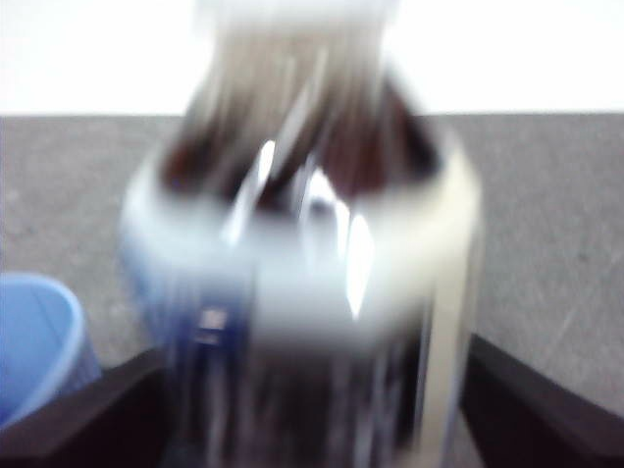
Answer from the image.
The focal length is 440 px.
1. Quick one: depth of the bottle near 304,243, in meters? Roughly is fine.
0.16 meters.
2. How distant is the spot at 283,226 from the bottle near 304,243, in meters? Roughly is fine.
0.01 meters.
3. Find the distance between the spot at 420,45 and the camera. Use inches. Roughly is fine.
20 inches.
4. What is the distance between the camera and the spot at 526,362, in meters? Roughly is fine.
0.24 meters.
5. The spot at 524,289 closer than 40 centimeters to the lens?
Yes.
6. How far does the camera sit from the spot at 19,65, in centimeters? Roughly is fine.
59 centimeters.
